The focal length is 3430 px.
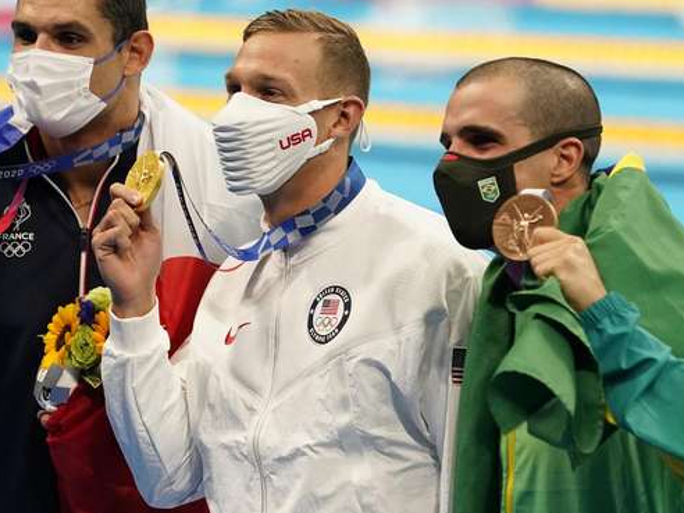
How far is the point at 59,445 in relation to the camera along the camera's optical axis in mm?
5259

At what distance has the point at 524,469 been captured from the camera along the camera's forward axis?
4466mm

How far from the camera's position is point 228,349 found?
515 cm

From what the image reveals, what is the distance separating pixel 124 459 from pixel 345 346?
0.59m

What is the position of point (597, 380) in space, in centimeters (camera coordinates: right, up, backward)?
(32, -15, -428)

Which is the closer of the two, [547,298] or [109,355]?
[547,298]

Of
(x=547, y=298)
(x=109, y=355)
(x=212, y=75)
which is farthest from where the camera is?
(x=212, y=75)

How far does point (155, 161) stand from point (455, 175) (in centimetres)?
66

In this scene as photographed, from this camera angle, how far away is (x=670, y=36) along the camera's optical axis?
2669 centimetres

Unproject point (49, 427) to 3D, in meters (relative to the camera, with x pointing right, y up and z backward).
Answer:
(-0.45, -0.26, -5.28)

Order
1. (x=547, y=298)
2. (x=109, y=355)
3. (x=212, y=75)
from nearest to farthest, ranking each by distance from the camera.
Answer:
(x=547, y=298) < (x=109, y=355) < (x=212, y=75)

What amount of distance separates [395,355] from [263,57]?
1.85 ft

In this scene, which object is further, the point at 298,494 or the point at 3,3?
the point at 3,3

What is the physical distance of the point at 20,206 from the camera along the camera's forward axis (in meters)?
5.69

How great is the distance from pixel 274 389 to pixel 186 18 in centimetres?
2172

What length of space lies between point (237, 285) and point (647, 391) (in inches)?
52.7

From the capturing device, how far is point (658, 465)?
14.6 feet

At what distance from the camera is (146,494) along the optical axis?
5139mm

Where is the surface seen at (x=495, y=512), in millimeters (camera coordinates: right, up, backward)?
(206, -343, -4599)

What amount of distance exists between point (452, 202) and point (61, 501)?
1155mm

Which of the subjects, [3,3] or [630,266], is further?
[3,3]

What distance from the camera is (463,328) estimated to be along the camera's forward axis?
483 centimetres

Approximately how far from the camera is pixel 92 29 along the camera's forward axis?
5759 mm
